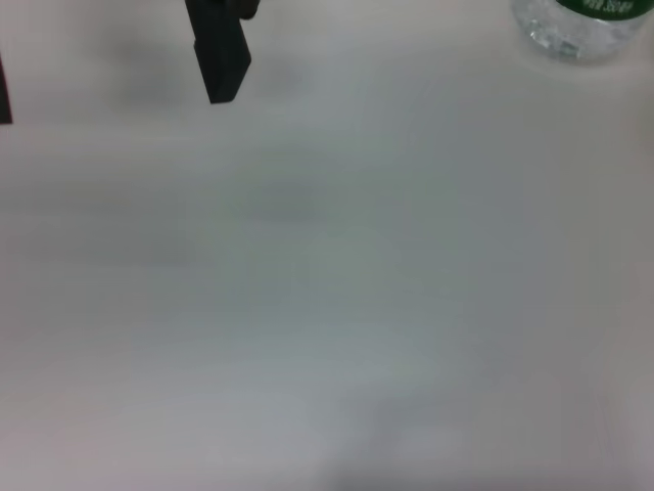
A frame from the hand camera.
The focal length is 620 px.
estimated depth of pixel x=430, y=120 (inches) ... 10.6
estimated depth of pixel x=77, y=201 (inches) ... 9.4
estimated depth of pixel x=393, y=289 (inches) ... 9.2
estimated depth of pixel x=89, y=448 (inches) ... 8.0
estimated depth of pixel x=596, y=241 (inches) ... 9.9
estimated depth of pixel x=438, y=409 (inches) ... 8.5
